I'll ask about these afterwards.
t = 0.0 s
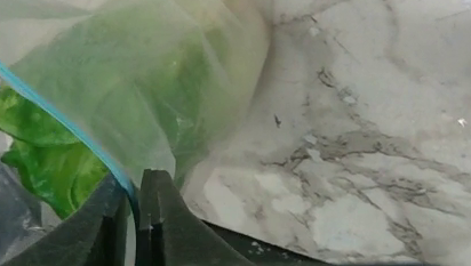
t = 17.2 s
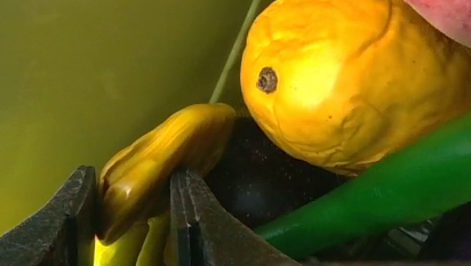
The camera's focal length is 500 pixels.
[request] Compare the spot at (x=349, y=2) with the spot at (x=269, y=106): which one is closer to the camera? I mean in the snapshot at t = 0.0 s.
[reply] Going with the spot at (x=349, y=2).
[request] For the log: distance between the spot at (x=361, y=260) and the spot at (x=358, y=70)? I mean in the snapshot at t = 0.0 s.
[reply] Around 11.8 cm, point to point.
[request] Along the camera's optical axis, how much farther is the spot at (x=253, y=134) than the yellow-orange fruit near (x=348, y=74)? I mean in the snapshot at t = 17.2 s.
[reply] by 5.1 cm
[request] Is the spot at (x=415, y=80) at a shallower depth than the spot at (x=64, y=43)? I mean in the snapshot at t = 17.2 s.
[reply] yep
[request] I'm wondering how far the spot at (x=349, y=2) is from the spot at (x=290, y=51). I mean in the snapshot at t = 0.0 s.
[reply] Around 4.7 cm, point to point.
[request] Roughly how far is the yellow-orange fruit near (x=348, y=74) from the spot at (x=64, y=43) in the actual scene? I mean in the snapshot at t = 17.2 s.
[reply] ~8.3 cm
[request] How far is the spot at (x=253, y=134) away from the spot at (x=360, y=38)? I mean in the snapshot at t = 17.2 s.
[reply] I get 6.0 cm.
